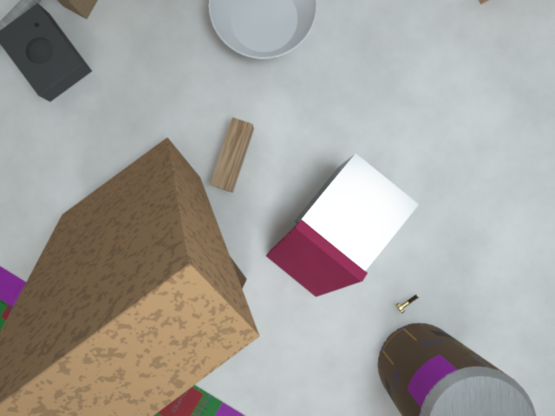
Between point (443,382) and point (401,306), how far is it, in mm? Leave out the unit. 102
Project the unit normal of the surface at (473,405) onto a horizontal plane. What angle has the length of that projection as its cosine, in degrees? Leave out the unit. 90
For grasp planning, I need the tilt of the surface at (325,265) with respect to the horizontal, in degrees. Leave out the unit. 67
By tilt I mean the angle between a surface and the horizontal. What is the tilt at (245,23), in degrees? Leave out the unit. 0
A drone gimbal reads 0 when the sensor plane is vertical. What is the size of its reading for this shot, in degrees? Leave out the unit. 89
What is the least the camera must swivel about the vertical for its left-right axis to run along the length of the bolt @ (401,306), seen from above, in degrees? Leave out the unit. 34
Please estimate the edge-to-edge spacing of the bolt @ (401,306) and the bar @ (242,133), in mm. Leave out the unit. 175
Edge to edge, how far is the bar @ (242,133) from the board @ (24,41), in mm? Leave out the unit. 137
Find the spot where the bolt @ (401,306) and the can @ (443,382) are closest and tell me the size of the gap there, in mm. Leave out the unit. 11
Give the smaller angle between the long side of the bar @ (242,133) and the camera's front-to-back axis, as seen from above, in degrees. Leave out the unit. 14
